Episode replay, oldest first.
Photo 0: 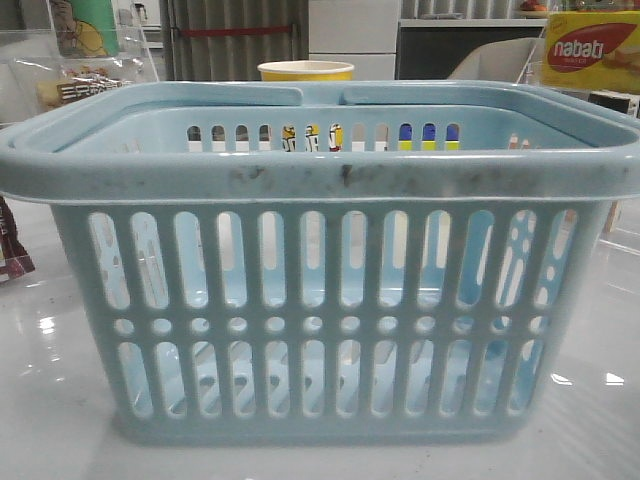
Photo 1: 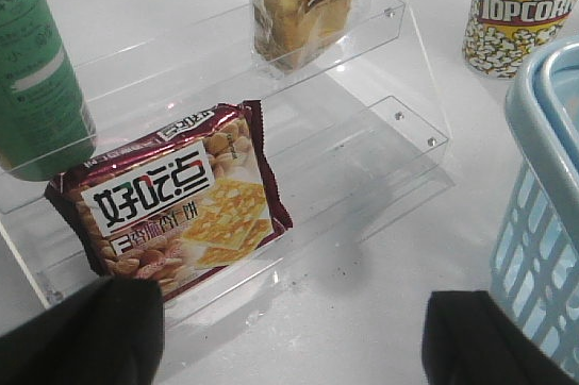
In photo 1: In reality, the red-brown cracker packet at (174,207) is 0.138 m wide.
